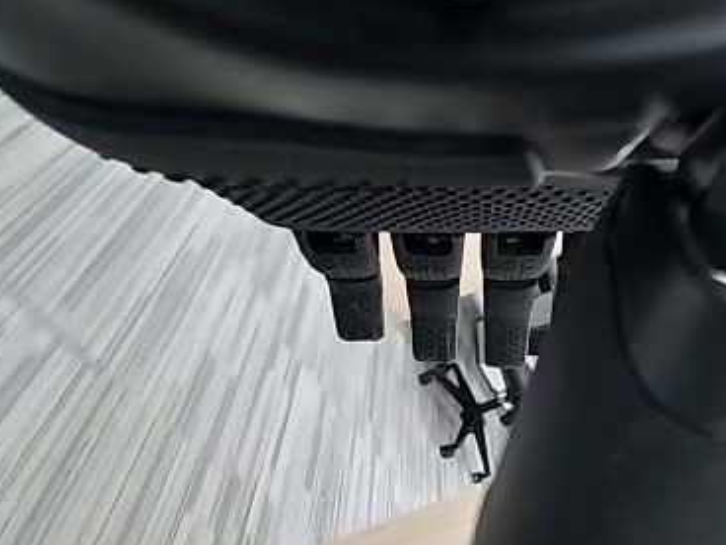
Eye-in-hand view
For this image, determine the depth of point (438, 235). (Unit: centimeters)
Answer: 11.7 centimeters
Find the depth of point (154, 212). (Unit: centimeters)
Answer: 138.8 centimeters
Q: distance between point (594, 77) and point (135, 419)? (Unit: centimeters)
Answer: 113.7 centimeters
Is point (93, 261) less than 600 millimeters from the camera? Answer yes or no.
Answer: no
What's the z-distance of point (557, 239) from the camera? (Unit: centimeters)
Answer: 13.0 centimeters
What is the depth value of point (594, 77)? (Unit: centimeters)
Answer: 4.8 centimeters
